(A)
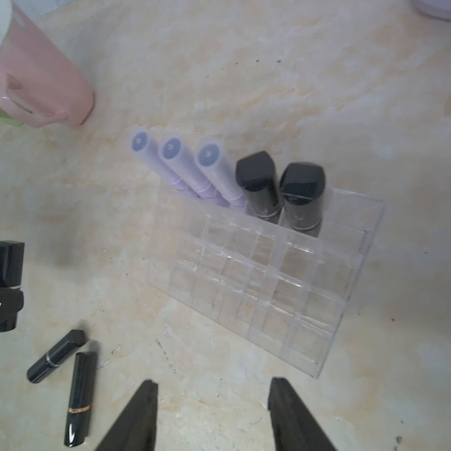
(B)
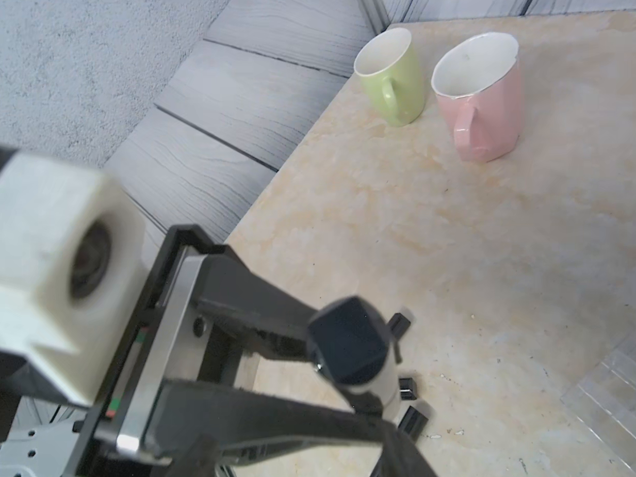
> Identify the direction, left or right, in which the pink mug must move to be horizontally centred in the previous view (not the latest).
right
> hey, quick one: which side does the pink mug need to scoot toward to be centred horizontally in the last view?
left
